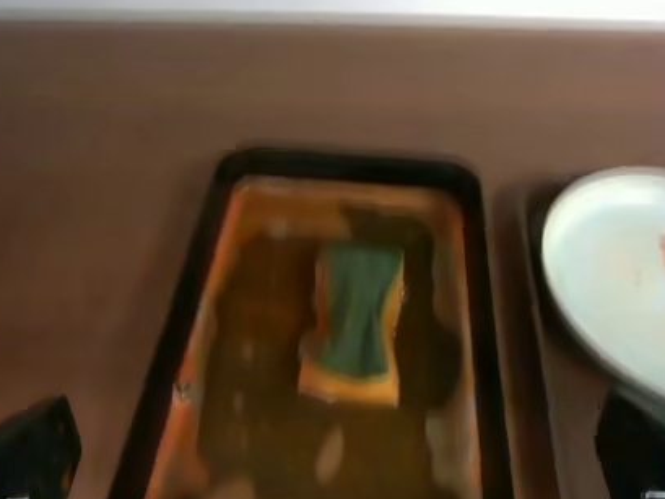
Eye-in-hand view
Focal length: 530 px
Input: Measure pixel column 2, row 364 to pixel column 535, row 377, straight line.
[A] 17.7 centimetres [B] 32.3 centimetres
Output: B
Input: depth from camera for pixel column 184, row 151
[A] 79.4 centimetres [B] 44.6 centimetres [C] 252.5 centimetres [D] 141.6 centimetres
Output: B
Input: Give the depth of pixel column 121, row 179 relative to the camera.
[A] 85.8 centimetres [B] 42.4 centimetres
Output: B
